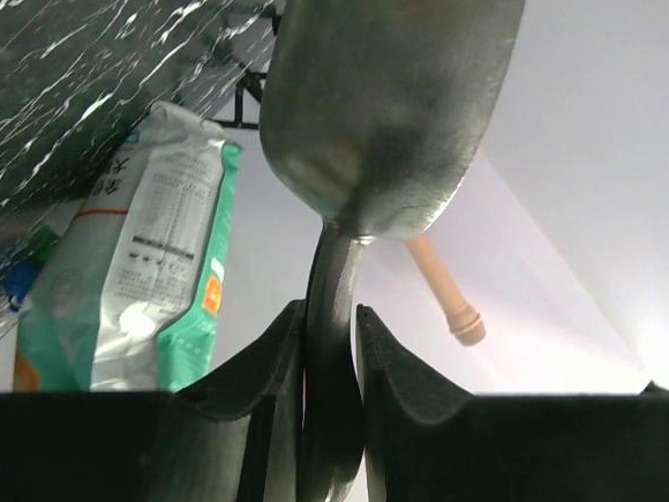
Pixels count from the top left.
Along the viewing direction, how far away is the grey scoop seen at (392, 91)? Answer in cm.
9.6cm, roughly.

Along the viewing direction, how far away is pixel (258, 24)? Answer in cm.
47.6cm, roughly.

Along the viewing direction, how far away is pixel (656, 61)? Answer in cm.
38.0cm, roughly.

